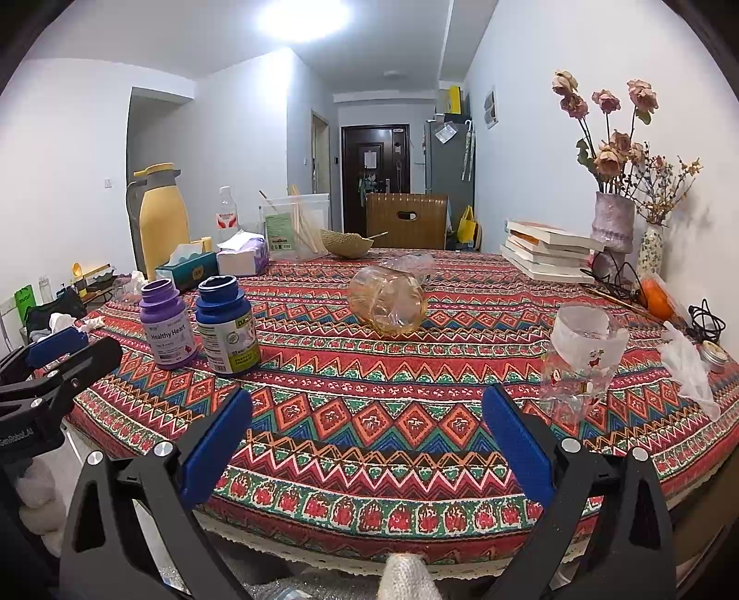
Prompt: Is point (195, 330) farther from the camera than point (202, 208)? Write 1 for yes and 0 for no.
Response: 0

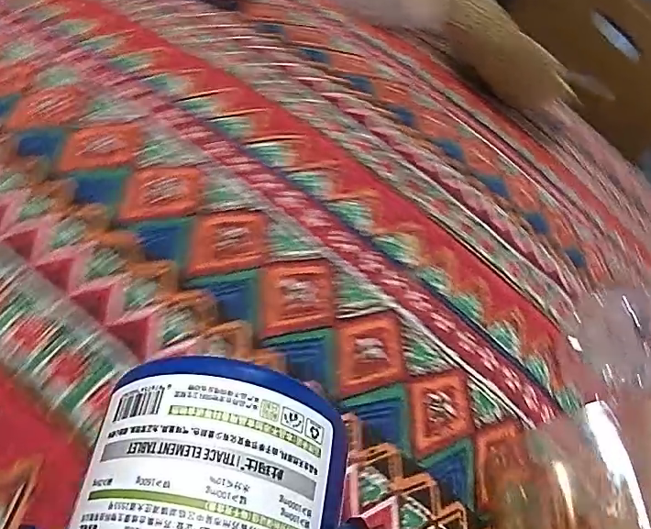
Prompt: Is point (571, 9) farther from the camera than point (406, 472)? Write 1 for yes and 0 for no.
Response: 1

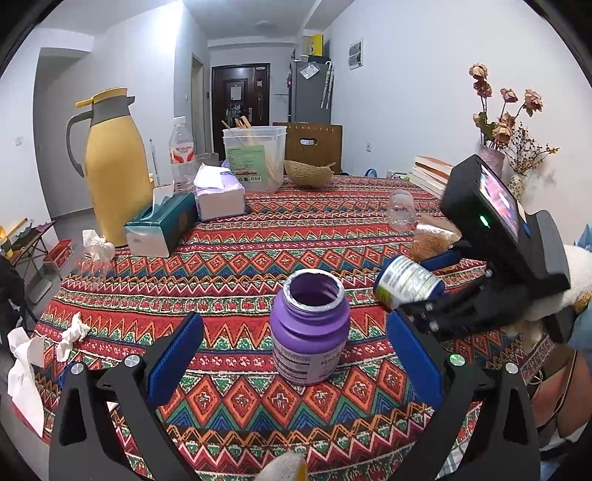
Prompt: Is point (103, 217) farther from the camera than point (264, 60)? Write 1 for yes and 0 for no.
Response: 0

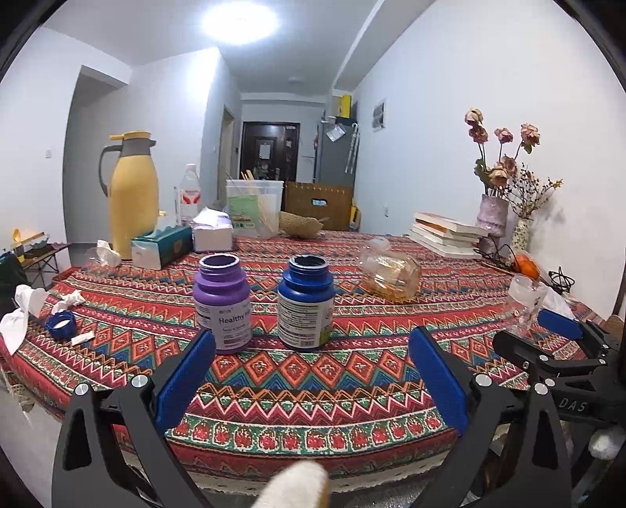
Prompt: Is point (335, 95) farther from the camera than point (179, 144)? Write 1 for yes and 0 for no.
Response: 1

